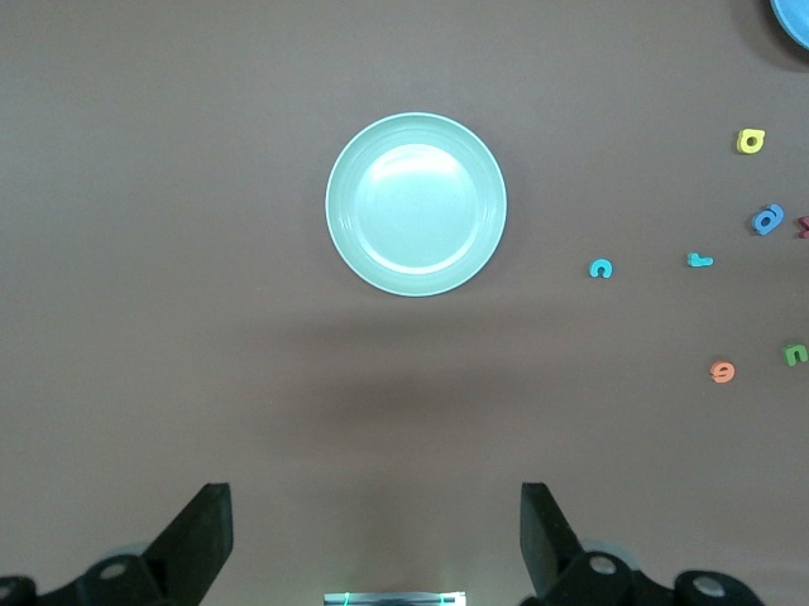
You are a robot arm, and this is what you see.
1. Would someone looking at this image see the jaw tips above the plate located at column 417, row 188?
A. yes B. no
B. no
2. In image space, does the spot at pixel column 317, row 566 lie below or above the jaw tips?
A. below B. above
A. below
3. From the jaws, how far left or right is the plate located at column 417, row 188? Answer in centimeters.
2.0 centimeters right
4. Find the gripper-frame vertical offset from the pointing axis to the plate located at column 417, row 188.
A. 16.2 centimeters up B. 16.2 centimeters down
A. 16.2 centimeters up
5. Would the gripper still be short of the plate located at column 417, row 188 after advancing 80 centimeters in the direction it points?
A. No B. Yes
A. No
